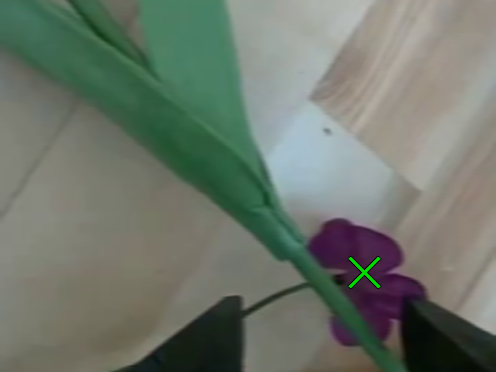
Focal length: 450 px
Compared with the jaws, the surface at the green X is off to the right.
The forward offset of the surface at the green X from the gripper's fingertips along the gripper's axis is 0.8 inches.
